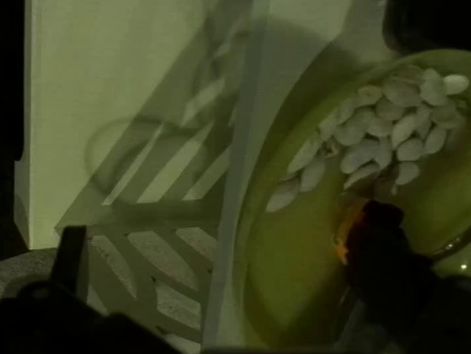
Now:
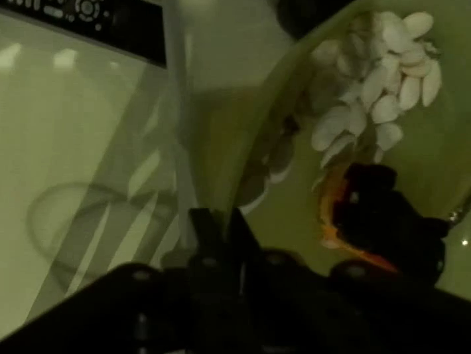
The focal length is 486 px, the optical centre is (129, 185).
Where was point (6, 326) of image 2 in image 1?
[43, 221]
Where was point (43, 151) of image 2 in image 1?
[107, 56]
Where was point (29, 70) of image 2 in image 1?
out of view
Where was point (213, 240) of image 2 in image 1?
on the gripper
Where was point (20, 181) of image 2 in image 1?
[79, 83]
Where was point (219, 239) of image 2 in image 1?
on the gripper
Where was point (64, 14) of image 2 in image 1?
out of view
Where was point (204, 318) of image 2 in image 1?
on the gripper
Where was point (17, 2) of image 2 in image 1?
out of view
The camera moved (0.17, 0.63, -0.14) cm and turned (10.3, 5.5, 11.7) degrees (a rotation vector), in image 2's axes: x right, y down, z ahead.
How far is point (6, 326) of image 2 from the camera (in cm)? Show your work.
In image 1: (43, 221)
Lens distortion: small
Without the rotation = (43, 221) rotated by (-10.3, -5.5, -11.7) degrees = (9, 335)
Disparity in y = 335 − 326 = 9 px, too small to triangulate
Depth ≈ 50.9 cm
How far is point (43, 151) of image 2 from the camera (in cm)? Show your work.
In image 1: (107, 56)
Lens distortion: small
Without the rotation = (107, 56) rotated by (-10.3, -5.5, -11.7) degrees = (45, 156)
Disparity in y = 156 − 151 = 5 px, too small to triangulate
Depth ≈ 52.2 cm
